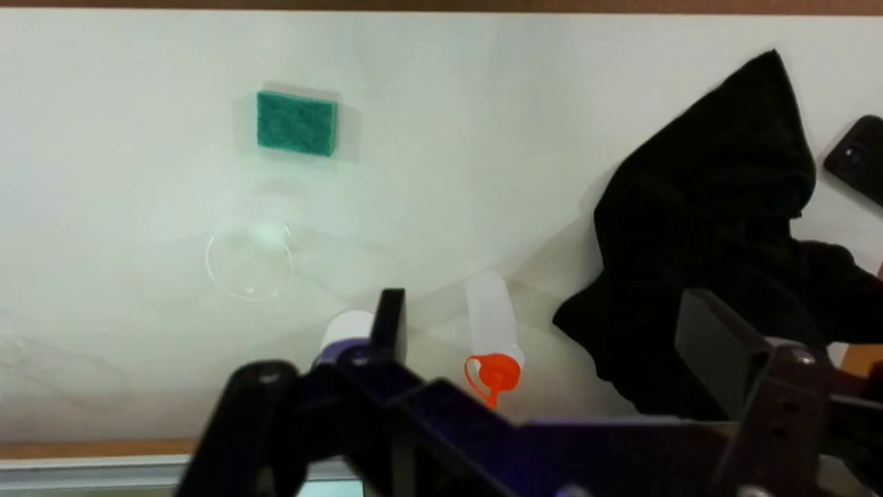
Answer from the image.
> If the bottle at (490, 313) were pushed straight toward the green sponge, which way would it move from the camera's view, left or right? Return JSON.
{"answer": "left"}
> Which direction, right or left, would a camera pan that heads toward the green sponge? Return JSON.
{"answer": "left"}
